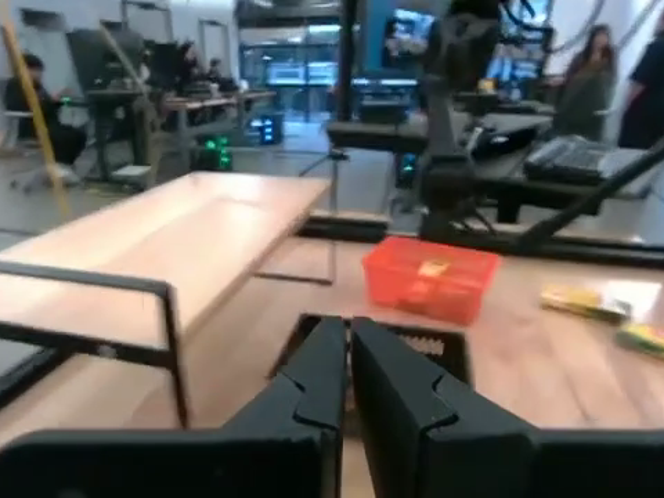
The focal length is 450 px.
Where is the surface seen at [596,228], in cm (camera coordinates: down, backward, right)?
(-3.6, -84.6, 48.2)

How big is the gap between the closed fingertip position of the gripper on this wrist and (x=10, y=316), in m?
0.234

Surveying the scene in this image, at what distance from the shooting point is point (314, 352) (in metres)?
0.083

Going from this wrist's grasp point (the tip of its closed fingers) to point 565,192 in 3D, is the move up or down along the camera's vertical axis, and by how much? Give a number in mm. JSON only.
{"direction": "up", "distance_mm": 132}

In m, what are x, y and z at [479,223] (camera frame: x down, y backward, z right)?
(-0.047, -0.840, 0.268)

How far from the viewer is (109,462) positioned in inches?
1.36

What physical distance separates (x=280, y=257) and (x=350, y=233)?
0.502 ft

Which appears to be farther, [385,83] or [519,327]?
[385,83]

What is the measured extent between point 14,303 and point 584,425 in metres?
0.447

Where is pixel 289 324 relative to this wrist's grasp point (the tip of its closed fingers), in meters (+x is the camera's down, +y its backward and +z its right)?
(0.070, -0.426, -0.054)

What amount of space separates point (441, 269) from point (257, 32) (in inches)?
161.00

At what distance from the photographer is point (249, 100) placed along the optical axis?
4.082 m

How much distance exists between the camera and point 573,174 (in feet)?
3.056

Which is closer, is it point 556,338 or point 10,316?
point 10,316

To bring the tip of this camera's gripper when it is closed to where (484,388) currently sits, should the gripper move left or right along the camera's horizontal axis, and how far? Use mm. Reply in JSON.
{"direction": "right", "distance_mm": 143}

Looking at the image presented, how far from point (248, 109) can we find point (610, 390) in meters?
4.067

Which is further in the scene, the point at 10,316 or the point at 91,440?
the point at 10,316

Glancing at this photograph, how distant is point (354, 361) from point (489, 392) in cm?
38.0

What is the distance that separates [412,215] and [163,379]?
59.7 cm

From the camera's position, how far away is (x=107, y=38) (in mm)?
3438

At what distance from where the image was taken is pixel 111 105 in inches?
137.13

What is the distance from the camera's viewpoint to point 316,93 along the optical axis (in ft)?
13.816

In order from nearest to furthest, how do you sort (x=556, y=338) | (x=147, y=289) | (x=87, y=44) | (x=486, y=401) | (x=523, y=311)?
1. (x=486, y=401)
2. (x=147, y=289)
3. (x=556, y=338)
4. (x=523, y=311)
5. (x=87, y=44)

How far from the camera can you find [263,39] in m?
4.091

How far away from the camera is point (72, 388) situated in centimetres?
40.9

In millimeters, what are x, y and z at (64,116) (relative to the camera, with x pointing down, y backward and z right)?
(-1057, -3430, -2139)

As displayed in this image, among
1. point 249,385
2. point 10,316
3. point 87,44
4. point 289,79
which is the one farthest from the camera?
point 289,79
